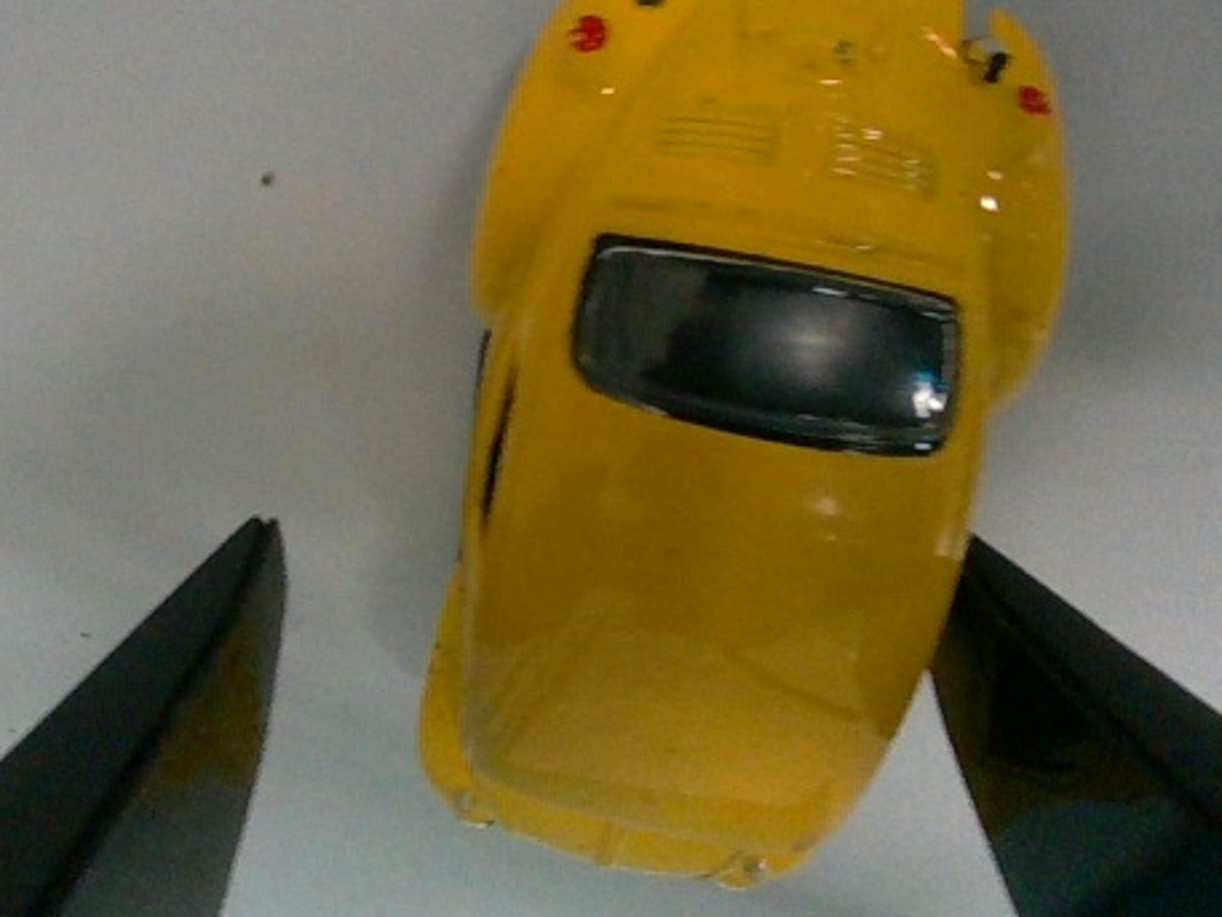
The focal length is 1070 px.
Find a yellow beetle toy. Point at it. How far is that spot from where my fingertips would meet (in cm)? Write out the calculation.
Where the fingertips would meet: at (576, 526), depth ≈ 10.2 cm
Yellow beetle toy: at (752, 450), depth ≈ 7.3 cm
Forward = object depth - fingertip depth = 7.3 - 10.2 = -2.9 cm
Right of the fingertips ≈ 1.0 cm
Down from the fingertips ≈ -1.1 cm
Straight-line distance = √(forward² + right² + down²) = √((-2.9)² + 1.0² + (-1.1)²) = 3.3 cm
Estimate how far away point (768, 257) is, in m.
0.073
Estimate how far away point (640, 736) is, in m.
0.084
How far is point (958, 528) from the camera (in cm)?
7.7
